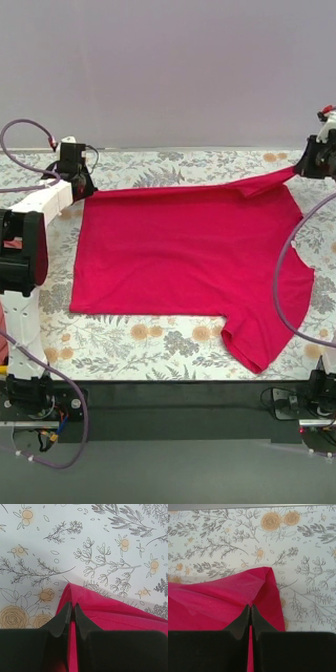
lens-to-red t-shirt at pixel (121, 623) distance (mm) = 196
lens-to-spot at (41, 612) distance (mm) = 184
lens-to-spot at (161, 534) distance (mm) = 216
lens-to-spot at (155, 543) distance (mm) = 214
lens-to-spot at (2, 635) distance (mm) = 31
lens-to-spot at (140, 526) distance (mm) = 207
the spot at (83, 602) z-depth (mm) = 169
